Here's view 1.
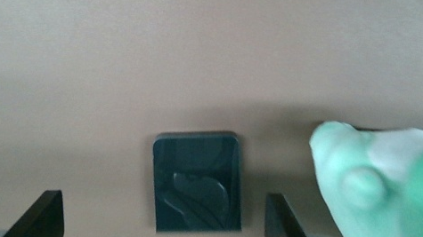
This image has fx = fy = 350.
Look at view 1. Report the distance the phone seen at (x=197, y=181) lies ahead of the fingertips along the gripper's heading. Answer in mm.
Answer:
121 millimetres
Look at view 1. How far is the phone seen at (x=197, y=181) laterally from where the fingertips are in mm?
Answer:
right by 18 millimetres
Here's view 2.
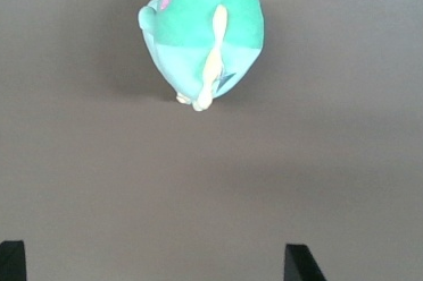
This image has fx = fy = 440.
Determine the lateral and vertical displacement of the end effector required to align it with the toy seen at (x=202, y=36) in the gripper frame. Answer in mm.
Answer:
right by 26 millimetres, up by 84 millimetres
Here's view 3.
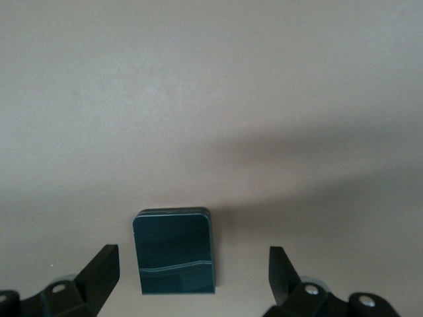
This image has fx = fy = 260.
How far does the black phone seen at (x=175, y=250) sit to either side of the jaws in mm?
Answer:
left by 24 millimetres
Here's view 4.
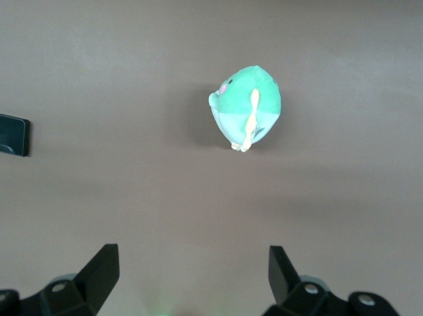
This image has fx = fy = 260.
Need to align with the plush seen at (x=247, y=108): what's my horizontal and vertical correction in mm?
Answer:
right by 65 millimetres, up by 109 millimetres
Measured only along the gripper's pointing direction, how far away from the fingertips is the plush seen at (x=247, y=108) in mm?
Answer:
234 millimetres
